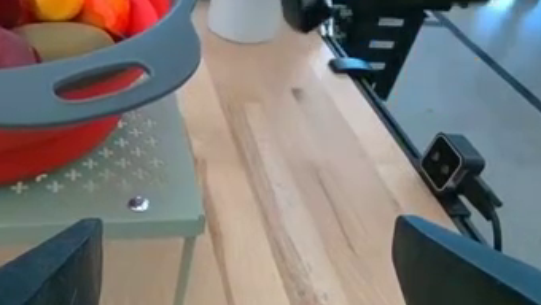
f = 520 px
Question: How far does pixel column 46, row 288 sit from pixel column 447, row 51?
1. 5.604 m
2. 1.722 m
3. 3.106 m
4. 0.955 m
Answer: 3. 3.106 m

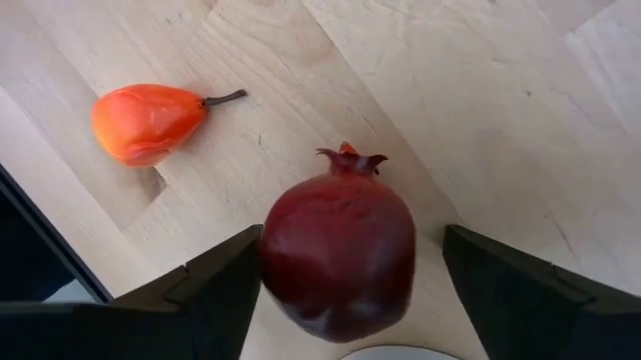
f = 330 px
Question: How far does pixel column 382, row 212 sit from pixel column 472, row 112?
1. 0.023 m
2. 0.038 m
3. 0.065 m
4. 0.110 m
Answer: 2. 0.038 m

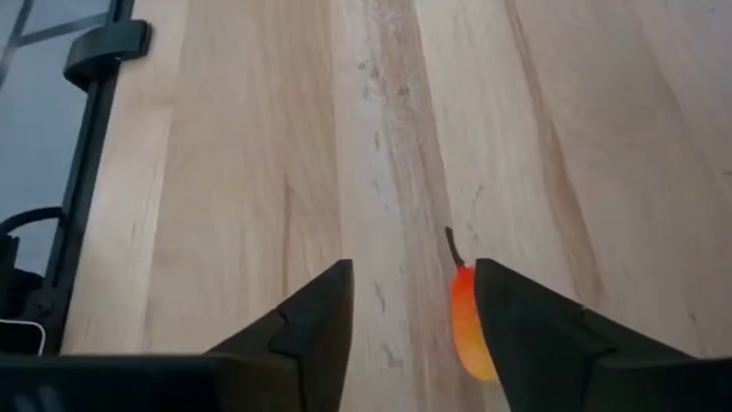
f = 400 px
Question: How far does pixel column 625, row 7 sit from pixel column 272, row 275?
1. 0.370 m
2. 0.192 m
Answer: 2. 0.192 m

